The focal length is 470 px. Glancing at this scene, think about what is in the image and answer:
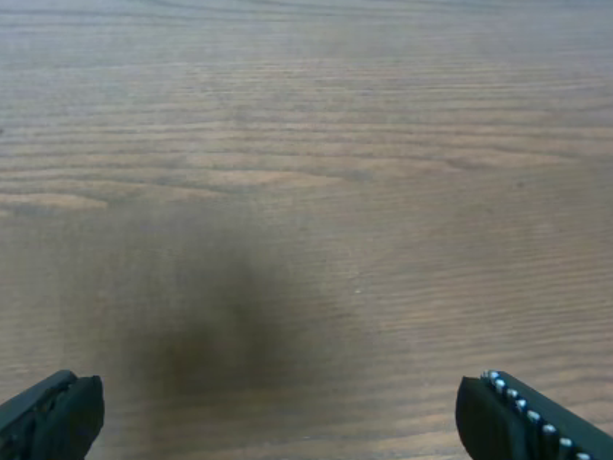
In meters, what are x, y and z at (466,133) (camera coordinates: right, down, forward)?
(0.124, -0.075, 0.374)

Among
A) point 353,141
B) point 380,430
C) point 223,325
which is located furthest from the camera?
point 353,141

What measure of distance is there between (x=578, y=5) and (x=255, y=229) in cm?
43.2

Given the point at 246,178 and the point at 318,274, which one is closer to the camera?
the point at 318,274

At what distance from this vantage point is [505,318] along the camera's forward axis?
11.40 inches

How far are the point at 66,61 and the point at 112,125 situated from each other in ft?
0.28

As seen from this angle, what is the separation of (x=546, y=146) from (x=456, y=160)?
3.09 inches

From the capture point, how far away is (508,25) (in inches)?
18.23

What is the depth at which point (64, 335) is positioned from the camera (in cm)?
25.3

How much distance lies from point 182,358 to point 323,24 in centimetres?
32.6

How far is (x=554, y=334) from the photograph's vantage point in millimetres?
287

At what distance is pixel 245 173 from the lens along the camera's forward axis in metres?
0.33

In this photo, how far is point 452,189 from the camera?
340mm

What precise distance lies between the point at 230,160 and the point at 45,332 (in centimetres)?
16.0

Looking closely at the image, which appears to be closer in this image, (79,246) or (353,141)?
(79,246)

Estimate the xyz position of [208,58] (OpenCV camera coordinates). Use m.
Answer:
(-0.082, -0.142, 0.390)

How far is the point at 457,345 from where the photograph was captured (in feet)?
0.91

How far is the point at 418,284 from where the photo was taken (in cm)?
29.5

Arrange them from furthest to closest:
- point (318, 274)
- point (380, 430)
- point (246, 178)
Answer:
point (246, 178), point (318, 274), point (380, 430)

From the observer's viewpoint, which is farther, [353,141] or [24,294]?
[353,141]

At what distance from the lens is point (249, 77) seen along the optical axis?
383 mm

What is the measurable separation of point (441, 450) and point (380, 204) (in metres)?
0.15

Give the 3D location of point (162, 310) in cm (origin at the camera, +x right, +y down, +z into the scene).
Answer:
(-8.3, 4.6, 26.7)
